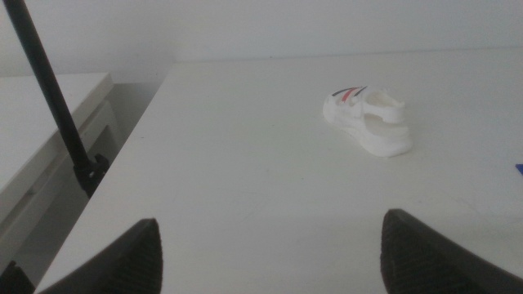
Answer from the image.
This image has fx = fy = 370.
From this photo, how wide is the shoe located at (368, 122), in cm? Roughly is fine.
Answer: 6
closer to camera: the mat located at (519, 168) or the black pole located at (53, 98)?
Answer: mat
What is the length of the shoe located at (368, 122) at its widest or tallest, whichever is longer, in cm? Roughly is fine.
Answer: 10
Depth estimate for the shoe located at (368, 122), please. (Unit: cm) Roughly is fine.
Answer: 41
